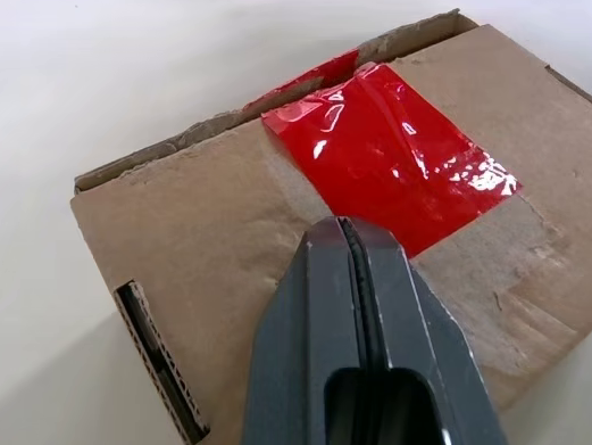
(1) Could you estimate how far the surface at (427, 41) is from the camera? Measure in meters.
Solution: 0.155 meters
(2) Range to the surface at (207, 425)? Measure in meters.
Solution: 0.082 meters
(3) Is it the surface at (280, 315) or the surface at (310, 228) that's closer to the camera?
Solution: the surface at (280, 315)
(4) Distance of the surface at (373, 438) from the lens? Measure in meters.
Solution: 0.065 meters
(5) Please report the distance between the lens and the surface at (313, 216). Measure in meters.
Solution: 0.107 meters
